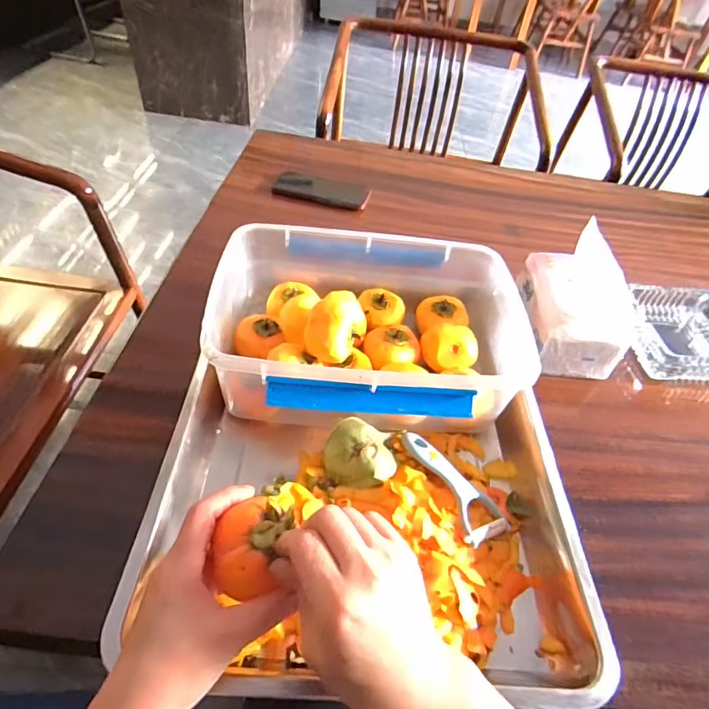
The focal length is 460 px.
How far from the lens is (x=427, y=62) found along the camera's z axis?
4.805 ft

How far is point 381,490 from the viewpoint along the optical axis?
405 millimetres

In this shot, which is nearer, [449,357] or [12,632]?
[12,632]

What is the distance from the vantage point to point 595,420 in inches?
20.97

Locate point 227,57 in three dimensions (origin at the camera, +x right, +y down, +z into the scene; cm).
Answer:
(-65.2, -152.7, 236.9)

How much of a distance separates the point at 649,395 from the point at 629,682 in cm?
33.5

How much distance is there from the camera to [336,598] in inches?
9.01

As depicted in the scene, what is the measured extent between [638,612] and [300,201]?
0.702 meters

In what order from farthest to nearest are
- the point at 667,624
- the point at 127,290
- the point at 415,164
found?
1. the point at 127,290
2. the point at 415,164
3. the point at 667,624

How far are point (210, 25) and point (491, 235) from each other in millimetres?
2265

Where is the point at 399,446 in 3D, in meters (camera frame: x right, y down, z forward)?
(0.045, 0.092, 0.459)

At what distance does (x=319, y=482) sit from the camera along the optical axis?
426 mm

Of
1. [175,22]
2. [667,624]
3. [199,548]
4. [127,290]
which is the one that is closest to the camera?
[199,548]

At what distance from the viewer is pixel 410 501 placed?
15.46 inches

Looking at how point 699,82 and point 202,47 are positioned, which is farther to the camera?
point 202,47

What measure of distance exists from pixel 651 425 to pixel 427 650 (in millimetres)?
429

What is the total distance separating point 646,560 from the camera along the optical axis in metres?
0.423

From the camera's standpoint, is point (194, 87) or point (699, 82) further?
point (194, 87)

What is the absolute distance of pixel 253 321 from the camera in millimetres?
499

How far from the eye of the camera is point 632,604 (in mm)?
394

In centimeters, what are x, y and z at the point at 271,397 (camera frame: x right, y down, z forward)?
(-7.3, 3.7, 40.1)

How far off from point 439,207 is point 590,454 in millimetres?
501

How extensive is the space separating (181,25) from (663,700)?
290.7 cm
